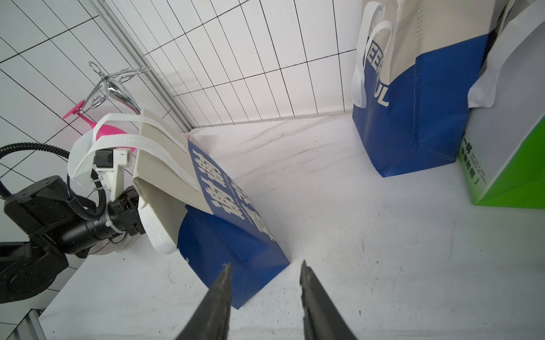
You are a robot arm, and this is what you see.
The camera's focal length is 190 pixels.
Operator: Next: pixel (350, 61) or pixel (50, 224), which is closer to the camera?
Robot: Pixel (50, 224).
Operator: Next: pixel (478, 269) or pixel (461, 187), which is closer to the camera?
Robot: Pixel (478, 269).
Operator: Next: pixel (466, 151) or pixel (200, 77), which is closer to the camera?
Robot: Pixel (466, 151).
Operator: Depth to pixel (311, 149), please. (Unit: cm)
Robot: 49 cm.
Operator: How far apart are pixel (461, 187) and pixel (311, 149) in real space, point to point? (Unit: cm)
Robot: 28 cm.
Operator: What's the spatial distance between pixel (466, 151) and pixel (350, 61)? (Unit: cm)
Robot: 29 cm.
